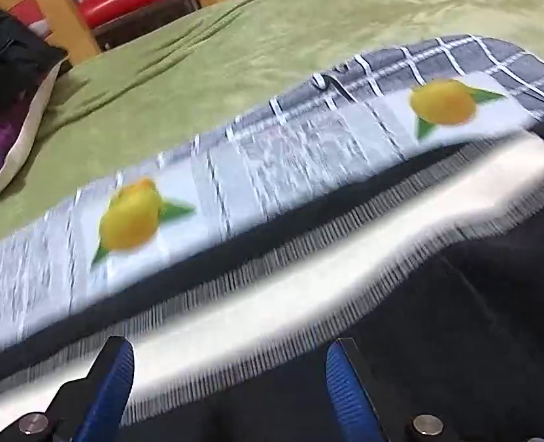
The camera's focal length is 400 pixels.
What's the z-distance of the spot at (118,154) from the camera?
15.1 in

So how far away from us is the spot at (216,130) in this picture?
12.6 in

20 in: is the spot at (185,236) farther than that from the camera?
no

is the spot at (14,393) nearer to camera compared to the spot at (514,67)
yes

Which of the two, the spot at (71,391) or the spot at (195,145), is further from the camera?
the spot at (195,145)

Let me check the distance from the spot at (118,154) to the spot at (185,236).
7.3 in

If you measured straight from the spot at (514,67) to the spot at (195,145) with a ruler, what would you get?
11.0 in

